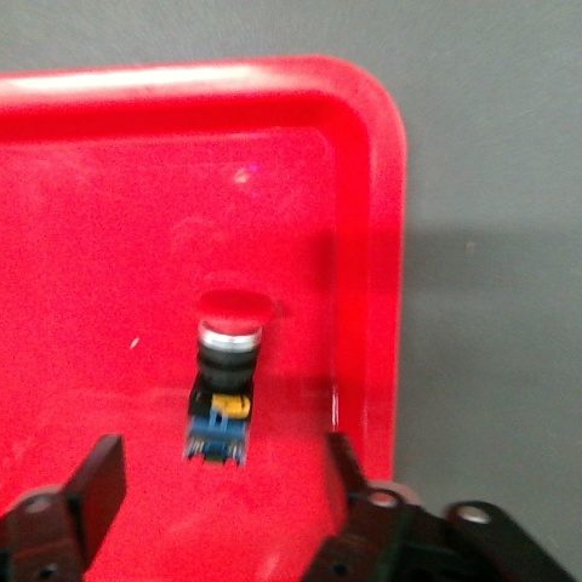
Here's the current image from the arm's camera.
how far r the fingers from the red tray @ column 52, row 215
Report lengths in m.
0.144

